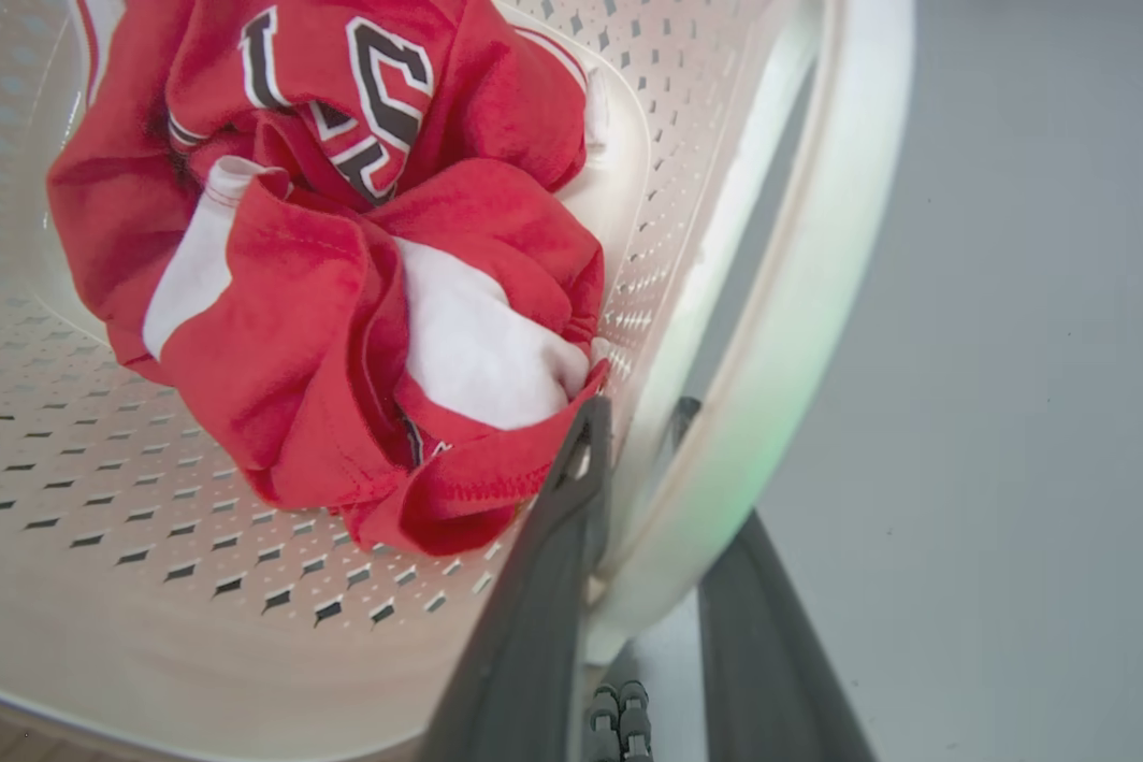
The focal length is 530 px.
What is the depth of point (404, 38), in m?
0.162
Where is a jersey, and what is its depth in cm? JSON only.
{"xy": [336, 264], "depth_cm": 14.0}
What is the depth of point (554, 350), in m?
0.160
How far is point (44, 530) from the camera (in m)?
0.135
